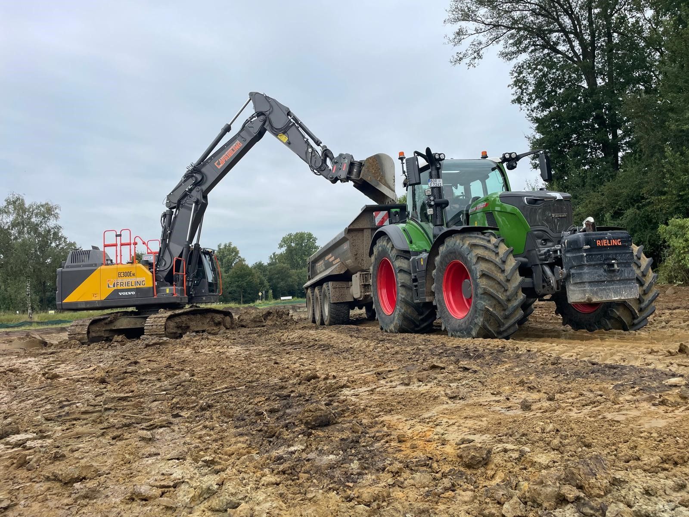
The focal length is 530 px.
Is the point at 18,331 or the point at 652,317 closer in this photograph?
the point at 652,317

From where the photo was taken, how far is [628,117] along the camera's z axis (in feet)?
60.6

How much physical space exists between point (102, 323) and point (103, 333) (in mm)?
232

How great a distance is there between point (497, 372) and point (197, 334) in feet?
28.4

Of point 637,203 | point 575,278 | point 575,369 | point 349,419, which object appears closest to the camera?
point 349,419

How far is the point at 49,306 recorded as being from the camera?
1756 inches

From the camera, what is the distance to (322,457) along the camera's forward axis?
290 cm

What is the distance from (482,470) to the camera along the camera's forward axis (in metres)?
2.47

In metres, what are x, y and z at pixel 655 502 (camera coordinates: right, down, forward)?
(1.16, 0.91, 1.97)

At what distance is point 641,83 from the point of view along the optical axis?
71.1 feet

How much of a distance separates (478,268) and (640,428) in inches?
150

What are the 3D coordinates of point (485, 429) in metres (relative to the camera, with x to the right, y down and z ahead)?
(0.81, 0.98, 3.03)

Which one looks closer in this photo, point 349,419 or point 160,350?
point 349,419

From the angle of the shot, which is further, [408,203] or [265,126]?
[265,126]

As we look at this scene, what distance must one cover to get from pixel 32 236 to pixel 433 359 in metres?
46.0

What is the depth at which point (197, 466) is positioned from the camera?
289 cm

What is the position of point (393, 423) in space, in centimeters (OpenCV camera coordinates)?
(32, 106, 340)

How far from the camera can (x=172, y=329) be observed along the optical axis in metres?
11.7

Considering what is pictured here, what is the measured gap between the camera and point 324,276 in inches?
497

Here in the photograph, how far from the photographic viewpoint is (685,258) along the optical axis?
13.8m

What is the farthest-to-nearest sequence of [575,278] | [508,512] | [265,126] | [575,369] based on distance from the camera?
[265,126] > [575,278] > [575,369] > [508,512]

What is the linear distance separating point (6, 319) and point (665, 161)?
35331 millimetres

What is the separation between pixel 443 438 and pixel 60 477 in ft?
6.89
